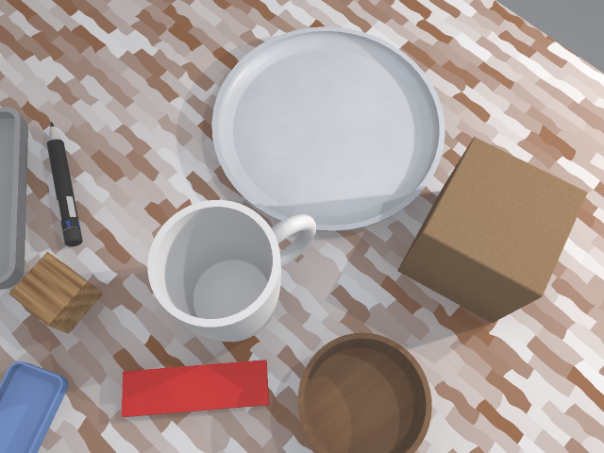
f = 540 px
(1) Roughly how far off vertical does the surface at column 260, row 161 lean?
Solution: 90°.
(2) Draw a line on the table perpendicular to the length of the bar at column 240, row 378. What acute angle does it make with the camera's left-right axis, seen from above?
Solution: 84°.
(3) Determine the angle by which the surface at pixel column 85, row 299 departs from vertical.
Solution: 0°.
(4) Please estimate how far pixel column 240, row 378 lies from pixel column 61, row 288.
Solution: 0.13 m.
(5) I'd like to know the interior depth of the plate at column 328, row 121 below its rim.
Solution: 0.01 m.
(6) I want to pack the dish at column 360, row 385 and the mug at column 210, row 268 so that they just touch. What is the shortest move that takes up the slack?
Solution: 0.04 m.
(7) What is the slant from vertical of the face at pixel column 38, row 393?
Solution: 90°.
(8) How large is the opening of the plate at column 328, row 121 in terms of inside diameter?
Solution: 0.17 m.
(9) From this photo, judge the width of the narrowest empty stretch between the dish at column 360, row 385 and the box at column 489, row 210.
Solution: 0.05 m.
